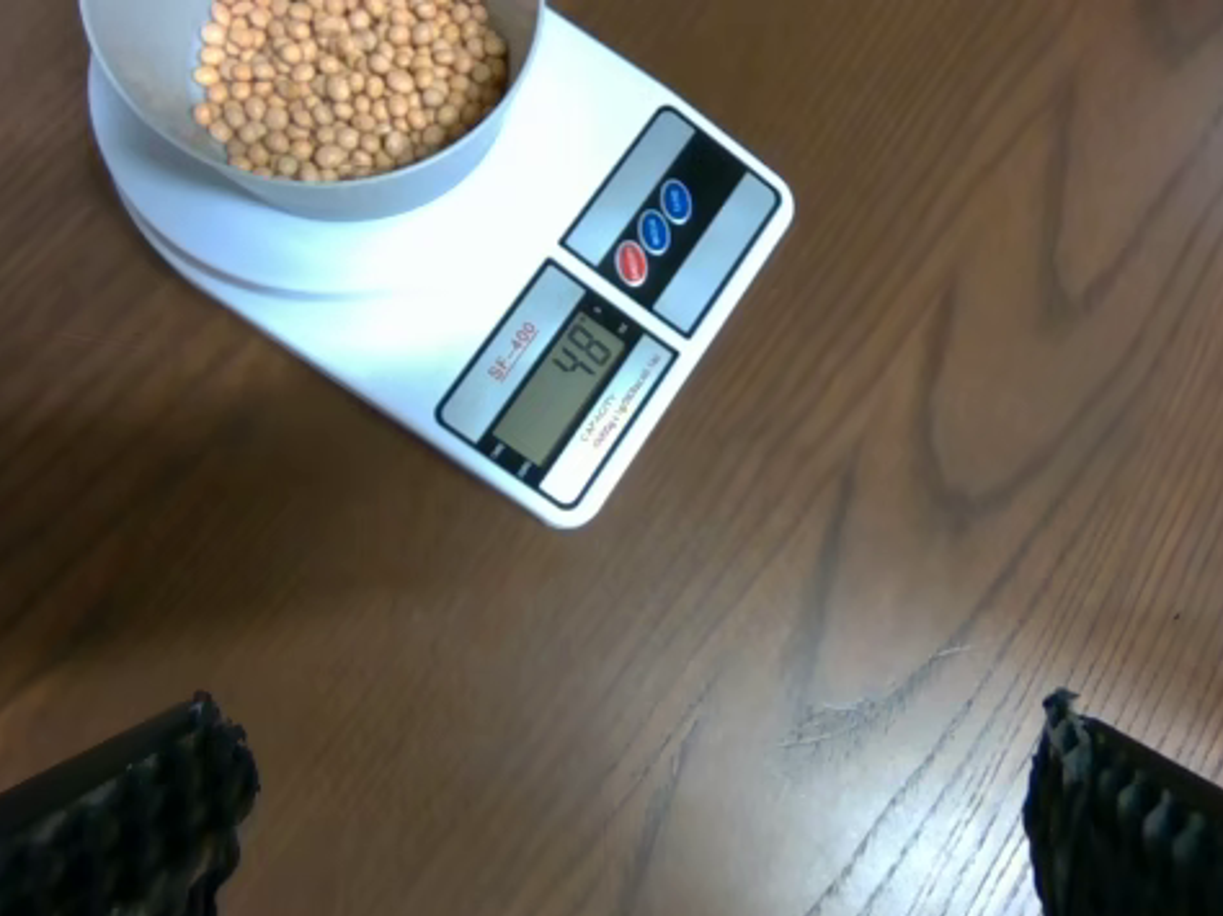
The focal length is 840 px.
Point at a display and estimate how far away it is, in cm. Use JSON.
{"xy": [540, 416], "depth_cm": 27.6}
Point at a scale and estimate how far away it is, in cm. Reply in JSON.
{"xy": [512, 310], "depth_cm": 27.7}
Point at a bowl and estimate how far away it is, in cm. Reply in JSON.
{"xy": [156, 65], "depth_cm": 23.2}
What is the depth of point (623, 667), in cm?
28.4
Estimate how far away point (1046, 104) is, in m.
0.349
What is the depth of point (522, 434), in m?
0.274
